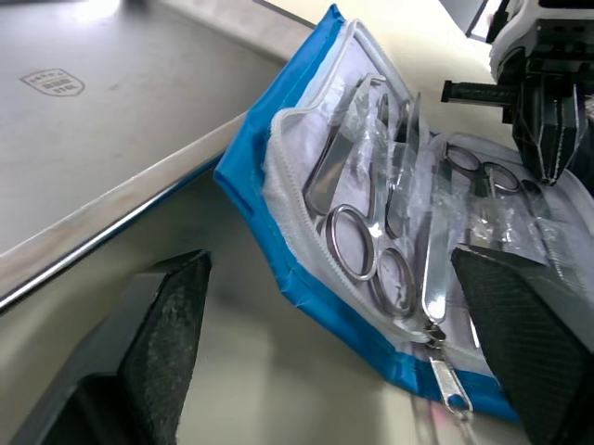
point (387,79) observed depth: 192 mm
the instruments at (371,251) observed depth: 118 mm
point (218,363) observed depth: 99 mm
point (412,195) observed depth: 152 mm
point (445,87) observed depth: 253 mm
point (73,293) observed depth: 98 mm
